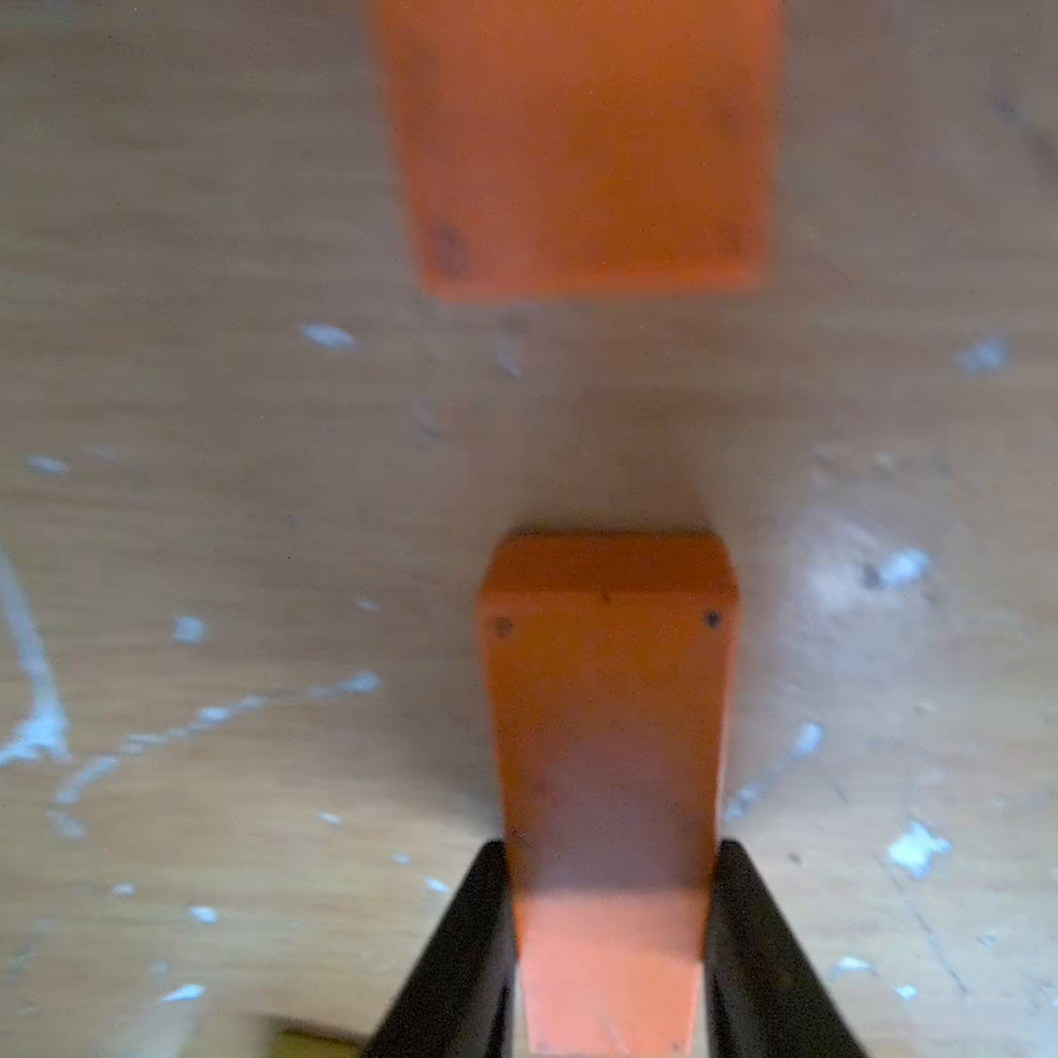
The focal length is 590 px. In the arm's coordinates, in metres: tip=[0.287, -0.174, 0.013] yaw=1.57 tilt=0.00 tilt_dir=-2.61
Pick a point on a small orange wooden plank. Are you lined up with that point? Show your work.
Small orange wooden plank: pixel (607, 619)
Going straight down, the gripper lands at: (602, 870)
Gap right in the picture ≈ 0.001 m
Gap up in the picture ≈ 0.050 m
Picture right, in the arm's axes = (cos(yaw), sin(yaw)) = (cos(1.57), sin(1.57)) = (0.001, 1.000)
Picture up, in the arm's axes = (-sin(yaw), cos(yaw)) = (-1.000, 0.001)
Move = gap right · picture right + gap up · picture up = 0.001 · (0.001, 1.000) + 0.050 · (-1.000, 0.001) = (-0.050, 0.001) m
Target = tip + move = (0.287, -0.174) + (-0.050, 0.001) = (0.237, -0.173) m
Distance to move = √((-0.050)² + 0.001²) = 0.050 m
Lined up (within 0.02 m)? 0.050 ≥ 0.02, so no
